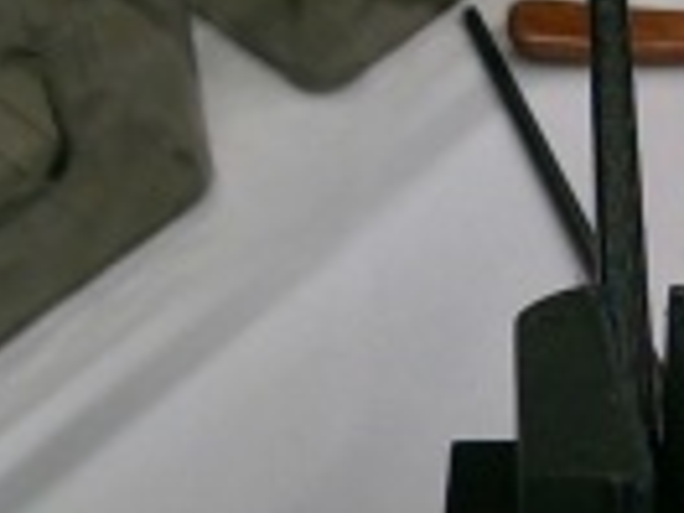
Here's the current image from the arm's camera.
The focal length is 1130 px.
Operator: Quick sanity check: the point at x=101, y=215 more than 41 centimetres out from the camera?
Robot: No.
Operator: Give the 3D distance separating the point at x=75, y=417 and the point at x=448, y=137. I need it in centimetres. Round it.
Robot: 10 centimetres.
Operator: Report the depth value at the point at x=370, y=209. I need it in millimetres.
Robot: 255 millimetres.
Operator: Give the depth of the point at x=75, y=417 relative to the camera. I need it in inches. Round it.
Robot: 9 inches.
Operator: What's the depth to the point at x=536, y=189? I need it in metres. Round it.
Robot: 0.26 metres.
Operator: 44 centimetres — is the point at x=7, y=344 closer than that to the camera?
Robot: Yes.
